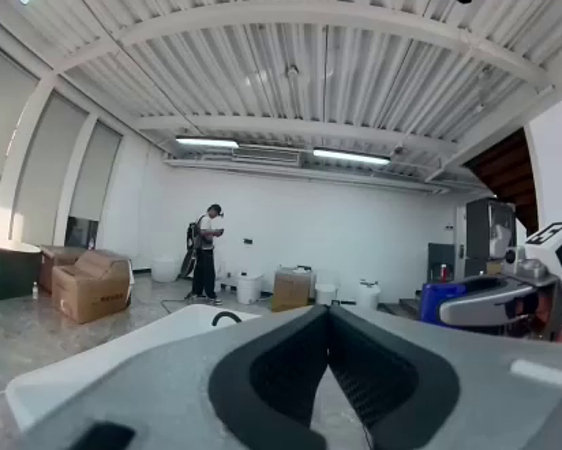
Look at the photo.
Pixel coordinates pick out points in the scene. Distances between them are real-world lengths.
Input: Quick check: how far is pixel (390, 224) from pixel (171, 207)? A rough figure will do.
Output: 5.0 metres
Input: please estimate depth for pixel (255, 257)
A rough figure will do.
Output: 4.4 metres
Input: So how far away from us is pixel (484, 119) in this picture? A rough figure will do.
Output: 1.6 metres
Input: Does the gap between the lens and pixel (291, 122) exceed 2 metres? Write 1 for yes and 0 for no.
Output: 1
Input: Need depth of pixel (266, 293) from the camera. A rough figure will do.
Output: 4.2 metres
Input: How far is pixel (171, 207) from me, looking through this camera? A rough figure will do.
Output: 4.8 metres
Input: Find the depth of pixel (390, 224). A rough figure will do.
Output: 4.0 metres
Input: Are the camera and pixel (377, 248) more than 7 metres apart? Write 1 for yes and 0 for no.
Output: 0
